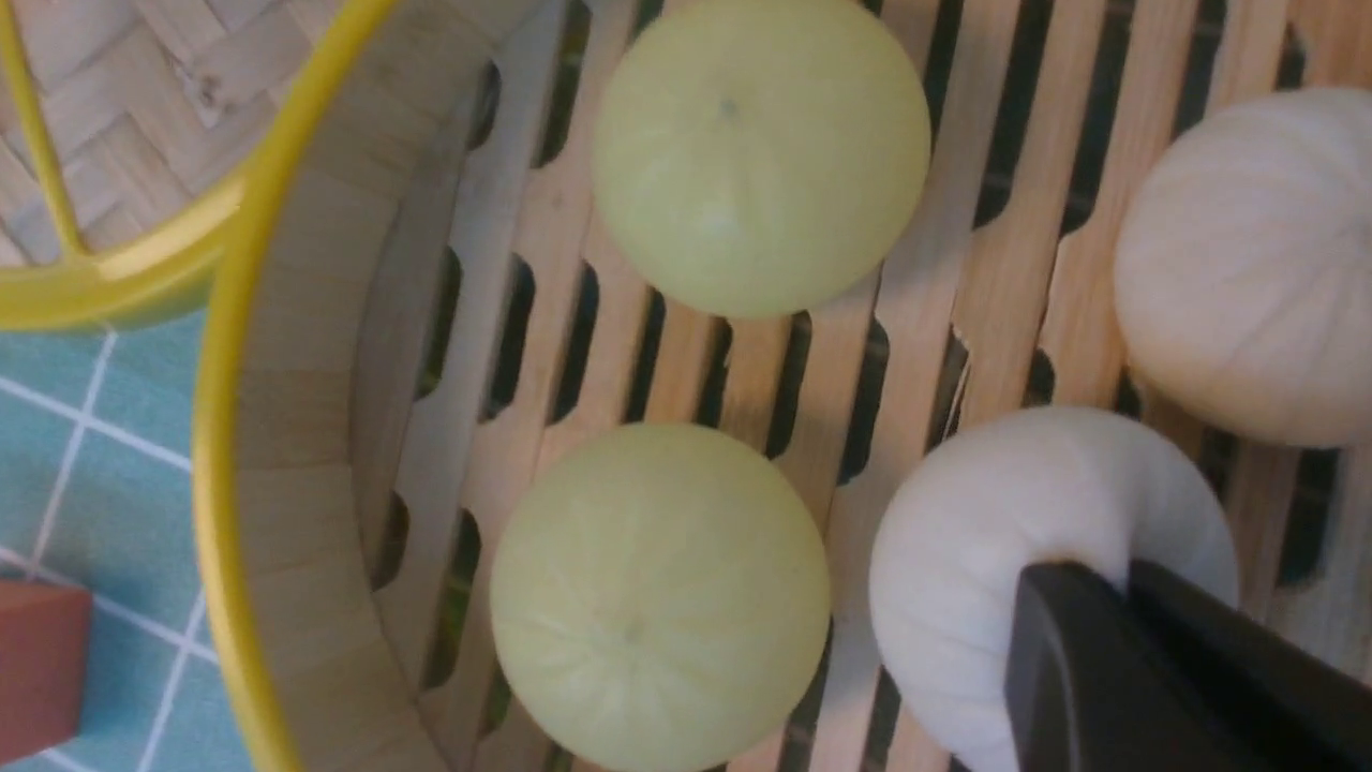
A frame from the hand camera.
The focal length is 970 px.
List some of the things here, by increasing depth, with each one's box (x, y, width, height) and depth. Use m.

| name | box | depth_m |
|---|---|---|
| bamboo steamer basket | [195, 0, 1177, 772] | 0.191 |
| woven bamboo lid | [0, 0, 342, 267] | 0.214 |
| bamboo steamer basket | [0, 0, 341, 330] | 0.216 |
| red block | [0, 582, 92, 185] | 0.227 |

